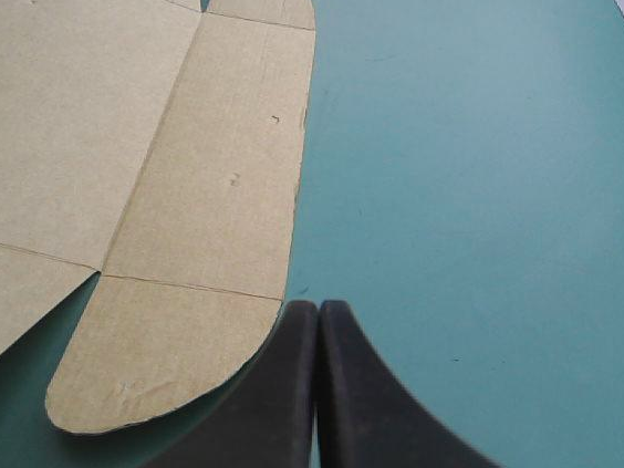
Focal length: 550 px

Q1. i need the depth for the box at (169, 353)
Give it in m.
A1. 0.271 m

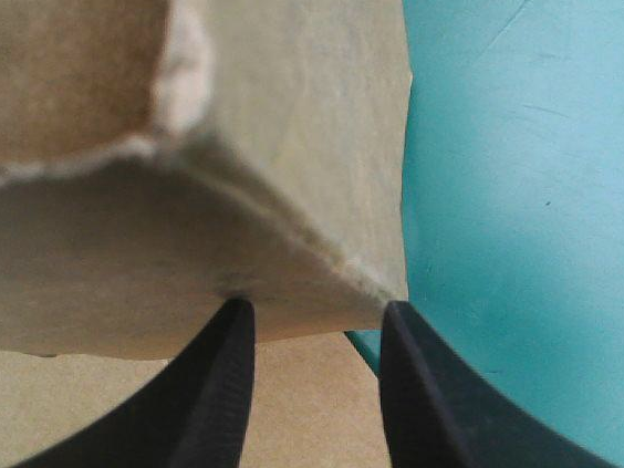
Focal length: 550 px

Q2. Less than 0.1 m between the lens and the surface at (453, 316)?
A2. No

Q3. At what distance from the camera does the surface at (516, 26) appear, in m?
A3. 0.217 m

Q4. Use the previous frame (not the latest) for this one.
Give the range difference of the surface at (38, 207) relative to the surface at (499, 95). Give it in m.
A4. -0.148 m

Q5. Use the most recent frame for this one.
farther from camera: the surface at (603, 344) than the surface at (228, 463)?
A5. Yes

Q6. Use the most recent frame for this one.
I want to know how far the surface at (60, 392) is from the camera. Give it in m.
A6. 0.290 m

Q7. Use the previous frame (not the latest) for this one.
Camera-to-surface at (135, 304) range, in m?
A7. 0.284 m

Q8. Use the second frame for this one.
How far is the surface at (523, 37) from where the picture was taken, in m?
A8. 0.216 m

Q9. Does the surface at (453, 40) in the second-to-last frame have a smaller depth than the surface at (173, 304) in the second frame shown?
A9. No

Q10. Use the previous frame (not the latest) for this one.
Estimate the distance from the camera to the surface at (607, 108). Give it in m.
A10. 0.466 m

